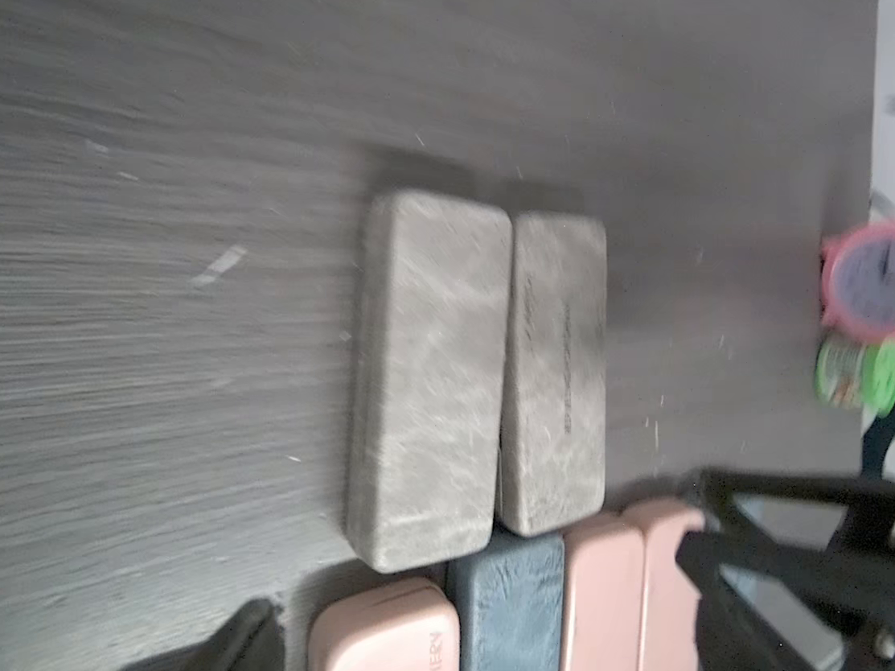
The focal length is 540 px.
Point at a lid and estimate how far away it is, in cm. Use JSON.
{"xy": [883, 358], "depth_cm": 51.1}
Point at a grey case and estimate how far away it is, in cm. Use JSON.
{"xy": [438, 240], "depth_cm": 24.2}
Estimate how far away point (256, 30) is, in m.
0.225
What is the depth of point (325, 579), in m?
0.254
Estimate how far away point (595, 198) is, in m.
0.349
